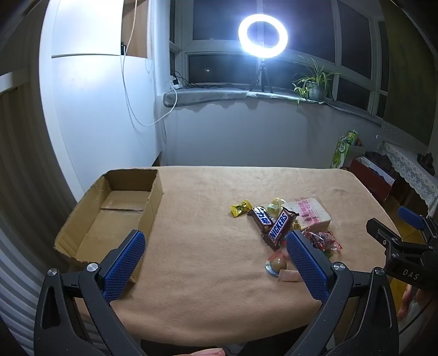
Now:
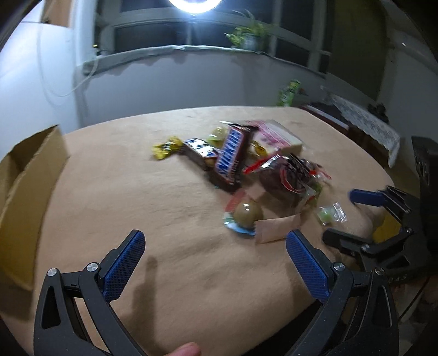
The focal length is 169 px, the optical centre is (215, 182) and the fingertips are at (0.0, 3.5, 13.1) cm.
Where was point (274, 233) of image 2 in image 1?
[289, 277]
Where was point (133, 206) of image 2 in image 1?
[217, 247]
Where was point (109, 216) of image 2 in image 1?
[200, 250]
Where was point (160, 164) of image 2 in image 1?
[235, 221]
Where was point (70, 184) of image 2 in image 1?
[168, 220]
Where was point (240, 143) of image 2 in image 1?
[285, 223]
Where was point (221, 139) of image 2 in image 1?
[276, 208]
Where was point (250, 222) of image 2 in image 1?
[278, 269]
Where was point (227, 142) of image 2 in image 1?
[278, 220]
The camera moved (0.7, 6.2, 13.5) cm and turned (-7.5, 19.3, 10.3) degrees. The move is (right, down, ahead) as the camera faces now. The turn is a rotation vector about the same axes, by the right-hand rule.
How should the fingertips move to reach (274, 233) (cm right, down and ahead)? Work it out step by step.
Match in image 1: (289, 277)
Lens distortion: too large to triangulate
Depth ≈ 14.3 cm
Right of the camera ≈ 5.4 cm
Down from the camera ≈ 4.6 cm
Offset = (right, down, depth) - fingertips = (5.4, 4.6, 14.3) - (0.0, 3.5, 13.1) = (5.4, 1.1, 1.2) cm
Would closing now pinch that exact spot? no
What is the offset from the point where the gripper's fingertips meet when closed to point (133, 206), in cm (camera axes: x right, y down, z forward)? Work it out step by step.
Match in image 1: (217, 247)
Lens distortion: too large to triangulate
Depth ≈ 16.2 cm
Right of the camera ≈ -8.6 cm
Down from the camera ≈ 2.5 cm
Offset = (right, down, depth) - fingertips = (-8.6, 2.5, 16.2) - (0.0, 3.5, 13.1) = (-8.6, -1.0, 3.1) cm
Would closing now pinch that exact spot? no
